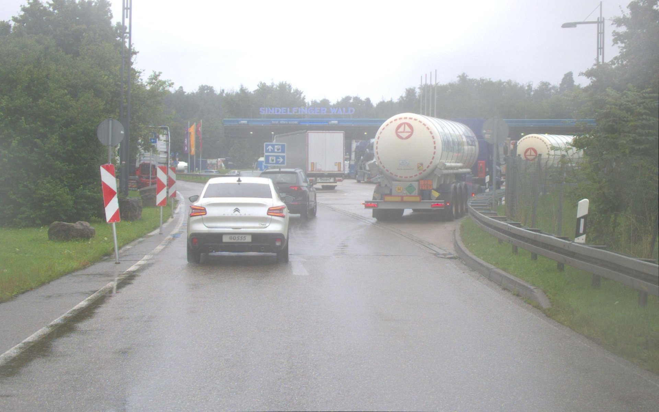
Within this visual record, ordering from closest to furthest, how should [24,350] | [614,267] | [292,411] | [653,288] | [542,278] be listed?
1. [292,411]
2. [24,350]
3. [653,288]
4. [614,267]
5. [542,278]

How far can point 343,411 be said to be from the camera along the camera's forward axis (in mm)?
7826

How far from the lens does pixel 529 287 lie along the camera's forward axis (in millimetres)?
15726

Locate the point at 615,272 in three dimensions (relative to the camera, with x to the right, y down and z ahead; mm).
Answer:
(3552, 860, 14507)

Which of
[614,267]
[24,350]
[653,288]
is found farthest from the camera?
[614,267]

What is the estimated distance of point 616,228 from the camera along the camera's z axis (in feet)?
50.2

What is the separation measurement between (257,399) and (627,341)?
4.68 metres

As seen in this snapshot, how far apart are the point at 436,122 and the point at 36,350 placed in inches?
1025

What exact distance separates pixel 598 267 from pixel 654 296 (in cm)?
177

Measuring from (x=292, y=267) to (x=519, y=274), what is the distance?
13.6ft

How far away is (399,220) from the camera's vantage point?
3506 cm

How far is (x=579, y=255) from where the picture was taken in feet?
48.5

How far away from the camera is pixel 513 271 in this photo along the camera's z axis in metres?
18.0

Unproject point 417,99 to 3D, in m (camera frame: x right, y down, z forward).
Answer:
(2.69, -3.04, 35.19)

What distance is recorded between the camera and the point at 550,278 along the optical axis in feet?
52.8

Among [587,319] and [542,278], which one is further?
[542,278]

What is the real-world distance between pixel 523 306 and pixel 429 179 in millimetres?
20106

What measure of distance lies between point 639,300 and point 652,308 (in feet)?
3.86

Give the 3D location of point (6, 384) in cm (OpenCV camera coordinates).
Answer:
(-263, 148, 964)

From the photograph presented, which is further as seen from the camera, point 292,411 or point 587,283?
point 587,283

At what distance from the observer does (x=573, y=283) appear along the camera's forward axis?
15106mm

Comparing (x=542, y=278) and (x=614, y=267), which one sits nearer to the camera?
(x=614, y=267)

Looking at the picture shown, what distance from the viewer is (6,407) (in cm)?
780
